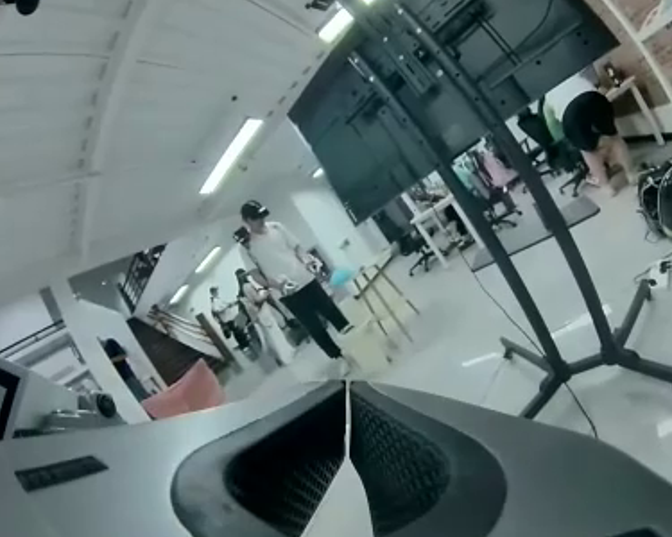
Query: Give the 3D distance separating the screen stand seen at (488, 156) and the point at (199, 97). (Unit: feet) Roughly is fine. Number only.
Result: 11
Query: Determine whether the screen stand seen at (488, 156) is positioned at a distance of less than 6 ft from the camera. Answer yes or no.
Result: no
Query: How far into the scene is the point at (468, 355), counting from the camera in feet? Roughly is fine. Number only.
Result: 5
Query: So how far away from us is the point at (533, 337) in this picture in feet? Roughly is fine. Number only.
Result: 4
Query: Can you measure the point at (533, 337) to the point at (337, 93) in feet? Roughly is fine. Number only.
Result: 5
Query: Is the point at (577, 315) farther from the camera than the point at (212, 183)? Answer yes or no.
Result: no
